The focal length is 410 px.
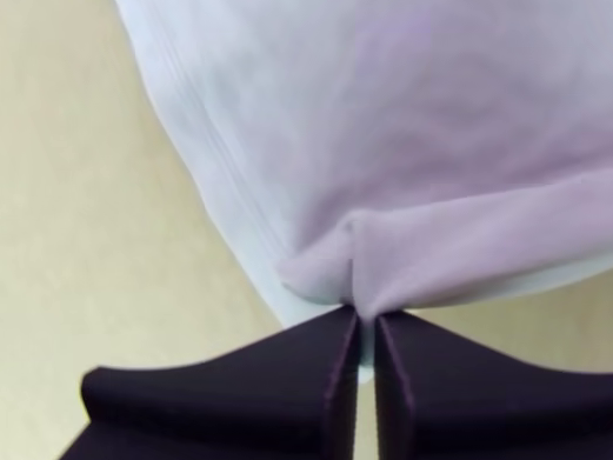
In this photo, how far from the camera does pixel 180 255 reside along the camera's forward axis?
17.1 centimetres

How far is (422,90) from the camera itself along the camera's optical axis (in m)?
0.162

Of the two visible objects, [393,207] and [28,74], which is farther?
[28,74]

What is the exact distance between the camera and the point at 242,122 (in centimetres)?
16.9

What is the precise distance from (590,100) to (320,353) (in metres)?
0.177

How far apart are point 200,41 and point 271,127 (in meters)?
0.058

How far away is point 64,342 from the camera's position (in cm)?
17.6

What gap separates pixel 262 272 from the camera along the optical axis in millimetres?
167

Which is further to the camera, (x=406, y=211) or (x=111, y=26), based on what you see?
(x=111, y=26)

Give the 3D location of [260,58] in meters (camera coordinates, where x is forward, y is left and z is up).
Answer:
(0.170, 0.022, 0.076)

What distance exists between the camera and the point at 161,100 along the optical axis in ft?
0.570

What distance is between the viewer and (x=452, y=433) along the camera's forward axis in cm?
3.7

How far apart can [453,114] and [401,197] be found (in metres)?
0.043

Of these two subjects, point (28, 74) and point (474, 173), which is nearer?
point (474, 173)

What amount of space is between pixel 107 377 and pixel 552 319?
17.5 cm

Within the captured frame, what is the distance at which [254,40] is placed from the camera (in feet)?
0.559

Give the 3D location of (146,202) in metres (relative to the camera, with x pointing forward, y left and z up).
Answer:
(0.173, 0.072, 0.011)

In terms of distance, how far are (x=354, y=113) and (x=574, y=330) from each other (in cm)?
14.1

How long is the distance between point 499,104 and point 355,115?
6.5cm

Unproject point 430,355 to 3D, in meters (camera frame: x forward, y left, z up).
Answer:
(0.061, -0.019, -0.021)

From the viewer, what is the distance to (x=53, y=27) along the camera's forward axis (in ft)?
0.598
